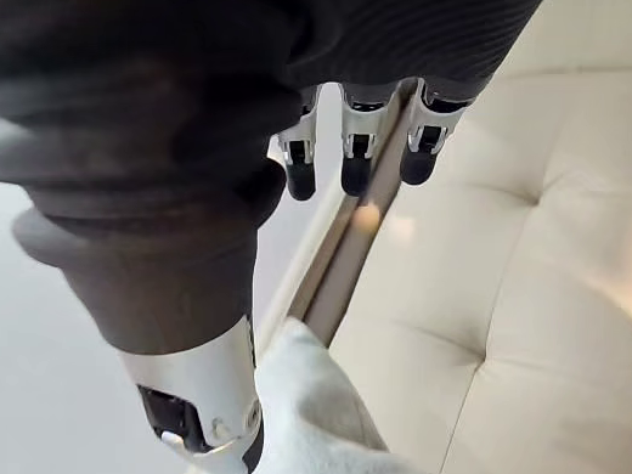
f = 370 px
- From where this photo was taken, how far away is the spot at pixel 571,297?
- Roughly 434mm.
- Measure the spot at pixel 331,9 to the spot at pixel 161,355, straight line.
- Roughly 64mm.
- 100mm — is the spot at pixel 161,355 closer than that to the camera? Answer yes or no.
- Yes.
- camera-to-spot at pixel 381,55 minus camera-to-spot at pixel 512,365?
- Roughly -343mm.
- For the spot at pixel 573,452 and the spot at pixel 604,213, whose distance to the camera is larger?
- The spot at pixel 604,213.
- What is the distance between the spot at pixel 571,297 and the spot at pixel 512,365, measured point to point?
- Roughly 107mm.
